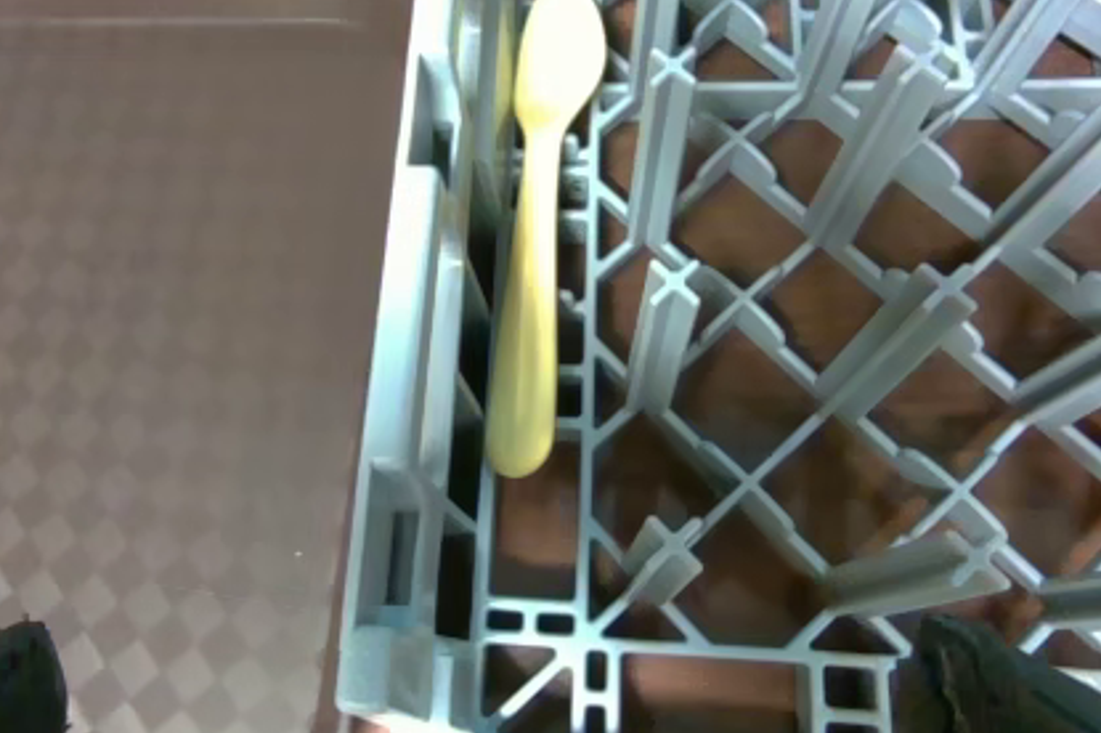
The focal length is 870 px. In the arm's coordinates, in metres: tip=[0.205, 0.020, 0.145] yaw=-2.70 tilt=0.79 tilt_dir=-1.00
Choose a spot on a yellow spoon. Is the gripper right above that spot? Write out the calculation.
Yellow spoon: pixel (561, 59)
Spot straight below the gripper: (533, 695)
Error right in the picture ≈ 0.013 m
Error up in the picture ≈ 0.187 m
Picture right, in the arm's axes = (cos(yaw), sin(yaw)) = (cos(-2.70), sin(-2.70)) = (-0.904, -0.427)
Picture up, in the arm's axes = (-sin(yaw), cos(yaw)) = (0.427, -0.904)
Move = error right × picture right + error up × picture up = 0.013 × (-0.904, -0.427) + 0.187 × (0.427, -0.904) = (0.068, -0.175) m
New position = tip + move = (0.205, 0.020) + (0.068, -0.175) = (0.273, -0.155) m
Distance to move = √(0.068² + (-0.175)²) = 0.188 m
Lined up (within 0.02 m)? 0.188 ≥ 0.02, so no
